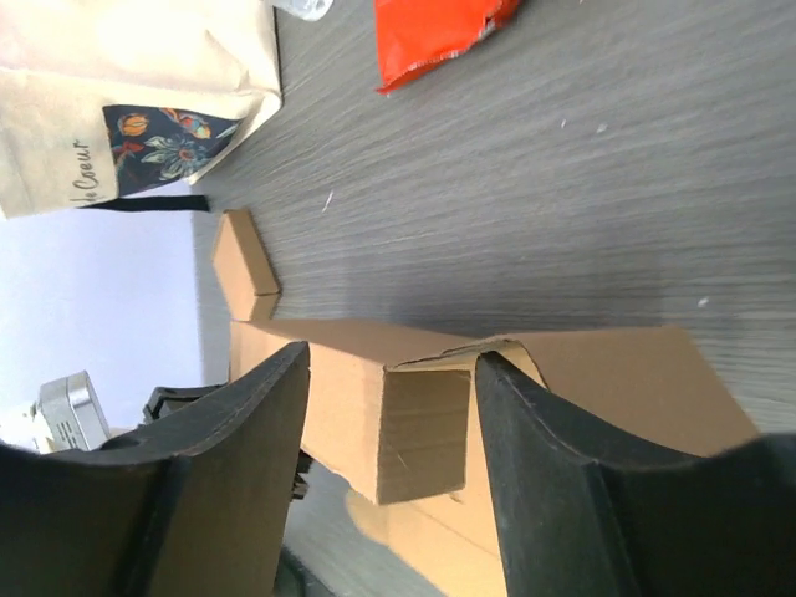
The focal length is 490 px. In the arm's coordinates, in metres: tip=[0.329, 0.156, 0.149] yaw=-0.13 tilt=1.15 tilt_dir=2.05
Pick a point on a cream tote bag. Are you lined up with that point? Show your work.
Cream tote bag: at (128, 96)
Where the gripper would land if lowered vertically: (418, 353)
Offset right in the picture ≈ -0.399 m
Offset up in the picture ≈ 0.196 m
Picture right, in the arm's axes = (cos(yaw), sin(yaw)) = (cos(-0.13), sin(-0.13)) = (0.992, -0.130)
Picture up, in the arm's axes = (-sin(yaw), cos(yaw)) = (0.130, 0.992)
Move = offset right × picture right + offset up × picture up = -0.399 × (0.992, -0.130) + 0.196 × (0.130, 0.992) = (-0.370, 0.246) m
Goal = tip + move = (0.329, 0.156) + (-0.370, 0.246) = (-0.041, 0.402) m
Length of the move = √((-0.370)² + 0.246²) = 0.444 m
Lined up (within 0.02 m)? 0.444 ≥ 0.02, so no
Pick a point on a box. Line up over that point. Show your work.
Box: at (241, 266)
Where the gripper would land if lowered vertically: (418, 353)
Offset right in the picture ≈ -0.399 m
Offset up in the picture ≈ 0.040 m
Picture right, in the arm's axes = (cos(yaw), sin(yaw)) = (cos(-0.13), sin(-0.13)) = (0.992, -0.130)
Picture up, in the arm's axes = (-sin(yaw), cos(yaw)) = (0.130, 0.992)
Move = offset right × picture right + offset up × picture up = -0.399 × (0.992, -0.130) + 0.040 × (0.130, 0.992) = (-0.391, 0.092) m
Goal = tip + move = (0.329, 0.156) + (-0.391, 0.092) = (-0.062, 0.248) m
Length of the move = √((-0.391)² + 0.092²) = 0.402 m
Lined up already (within 0.02 m)? 0.402 ≥ 0.02, so no
